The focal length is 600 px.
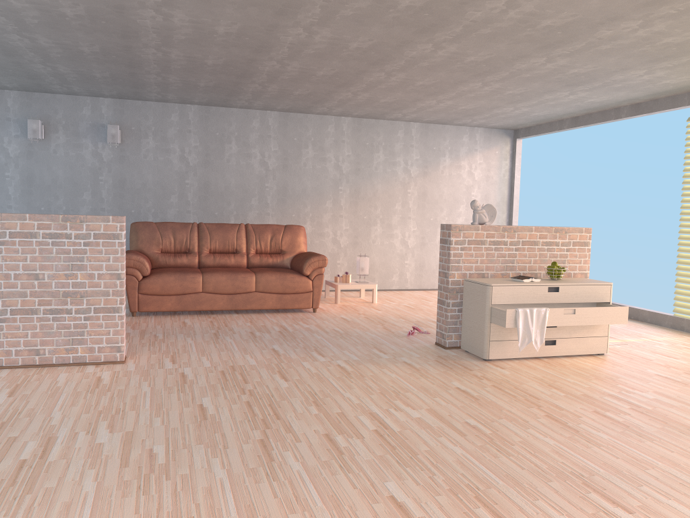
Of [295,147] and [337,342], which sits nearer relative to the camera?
[337,342]

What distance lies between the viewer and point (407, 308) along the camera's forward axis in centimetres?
720

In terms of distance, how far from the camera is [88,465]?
2.60 metres

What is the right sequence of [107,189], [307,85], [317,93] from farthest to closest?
[107,189] > [317,93] > [307,85]

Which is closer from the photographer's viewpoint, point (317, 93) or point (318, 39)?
point (318, 39)

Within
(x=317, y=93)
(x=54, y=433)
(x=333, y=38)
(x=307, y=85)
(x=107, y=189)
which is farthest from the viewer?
(x=107, y=189)

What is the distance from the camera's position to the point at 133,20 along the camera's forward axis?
4.33 m

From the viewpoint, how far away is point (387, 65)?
5.43 metres

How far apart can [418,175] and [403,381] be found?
5217 millimetres

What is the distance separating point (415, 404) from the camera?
357 cm

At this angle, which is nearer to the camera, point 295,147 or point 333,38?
point 333,38

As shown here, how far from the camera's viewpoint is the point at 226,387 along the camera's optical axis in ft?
12.5

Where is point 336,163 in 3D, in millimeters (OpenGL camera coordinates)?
(-119, 1343, -8416)

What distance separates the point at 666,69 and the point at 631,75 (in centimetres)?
34

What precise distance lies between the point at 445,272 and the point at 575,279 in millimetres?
1134

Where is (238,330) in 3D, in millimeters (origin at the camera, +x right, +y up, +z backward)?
(-992, -671, -5588)

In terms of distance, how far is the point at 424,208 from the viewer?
29.1ft

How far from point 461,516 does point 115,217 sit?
3.10m

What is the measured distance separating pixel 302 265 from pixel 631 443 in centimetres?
418

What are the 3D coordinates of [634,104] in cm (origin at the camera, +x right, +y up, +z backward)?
(333, 178, -688)

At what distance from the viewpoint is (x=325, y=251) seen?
8.48m

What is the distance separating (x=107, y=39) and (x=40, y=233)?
1.78 meters

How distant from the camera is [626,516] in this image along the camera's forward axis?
2.29 m
